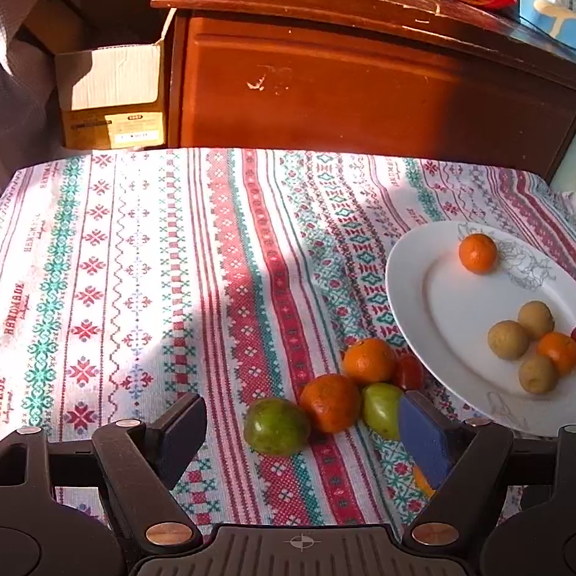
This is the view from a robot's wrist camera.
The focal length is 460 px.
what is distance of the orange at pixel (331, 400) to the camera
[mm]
227mm
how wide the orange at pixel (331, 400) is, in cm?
2.9cm
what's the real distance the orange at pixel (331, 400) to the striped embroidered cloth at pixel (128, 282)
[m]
0.153m
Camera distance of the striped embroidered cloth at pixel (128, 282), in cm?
28.3cm
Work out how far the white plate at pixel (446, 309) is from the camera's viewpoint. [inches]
12.4in
